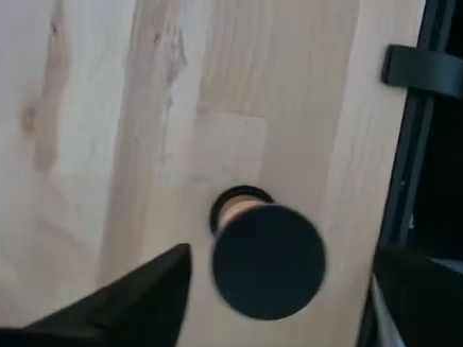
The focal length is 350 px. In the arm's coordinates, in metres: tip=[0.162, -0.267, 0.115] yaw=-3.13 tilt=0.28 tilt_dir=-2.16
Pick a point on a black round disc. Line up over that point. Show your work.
Black round disc: at (269, 264)
Where the gripper would land: (268, 238)
Error right in the image ≈ 0.000 m
Error up in the image ≈ -0.009 m
Image right, in the arm's axes = (cos(yaw), sin(yaw)) = (cos(-3.13), sin(-3.13)) = (-1.000, -0.012)
Image up, in the arm's axes = (-sin(yaw), cos(yaw)) = (0.012, -1.000)
Move = error right × image right + error up × image up = 0.000 × (-1.000, -0.012) + (-0.009) × (0.012, -1.000) = (0.000, 0.009) m
New position = tip + move = (0.162, -0.267) + (0.000, 0.009) = (0.162, -0.258) m
Distance to move = √(0.000² + 0.009²) = 0.009 m
Lined up before moving (within 0.02 m)? 0.009 < 0.02, so yes
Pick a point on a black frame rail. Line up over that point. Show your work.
Black frame rail: at (407, 159)
Where the gripper would land: (268, 238)
Error right in the image ≈ 0.115 m
Error up in the image ≈ 0.028 m
Image right, in the arm's axes = (cos(yaw), sin(yaw)) = (cos(-3.13), sin(-3.13)) = (-1.000, -0.012)
Image up, in the arm's axes = (-sin(yaw), cos(yaw)) = (0.012, -1.000)
Move = error right × image right + error up × image up = 0.115 × (-1.000, -0.012) + 0.028 × (0.012, -1.000) = (-0.115, -0.029) m
New position = tip + move = (0.162, -0.267) + (-0.115, -0.029) = (0.047, -0.296) m
Distance to move = √((-0.115)² + (-0.029)²) = 0.119 m
Lined up before moving (within 0.02 m)? 0.119 ≥ 0.02, so no
